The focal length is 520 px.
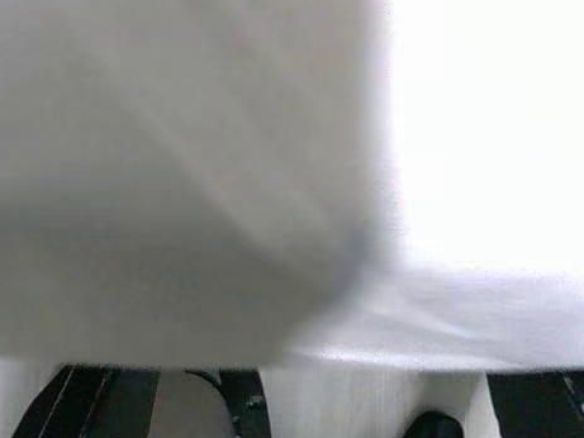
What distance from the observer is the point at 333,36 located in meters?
0.063

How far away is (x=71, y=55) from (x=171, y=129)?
0.049ft

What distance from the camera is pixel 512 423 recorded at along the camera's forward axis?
0.246 feet

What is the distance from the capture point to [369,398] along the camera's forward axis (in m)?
0.571

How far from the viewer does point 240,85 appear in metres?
0.065

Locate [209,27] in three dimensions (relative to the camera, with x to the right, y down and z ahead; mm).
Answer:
(-10, -24, 65)

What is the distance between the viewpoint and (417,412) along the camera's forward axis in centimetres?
62.2

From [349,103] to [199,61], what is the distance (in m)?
0.020

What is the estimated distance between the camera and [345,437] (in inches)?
21.68

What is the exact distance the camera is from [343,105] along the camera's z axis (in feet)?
0.210

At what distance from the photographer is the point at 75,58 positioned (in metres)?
0.062

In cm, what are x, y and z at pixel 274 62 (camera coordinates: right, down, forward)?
(-0.2, -2.0, 6.5)

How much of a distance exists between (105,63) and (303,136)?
1.02 inches

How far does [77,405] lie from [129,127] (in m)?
0.041

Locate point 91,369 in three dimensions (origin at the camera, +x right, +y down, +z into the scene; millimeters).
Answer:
(-26, 19, 65)

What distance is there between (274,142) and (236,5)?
1.8cm

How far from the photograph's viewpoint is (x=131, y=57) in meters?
0.063
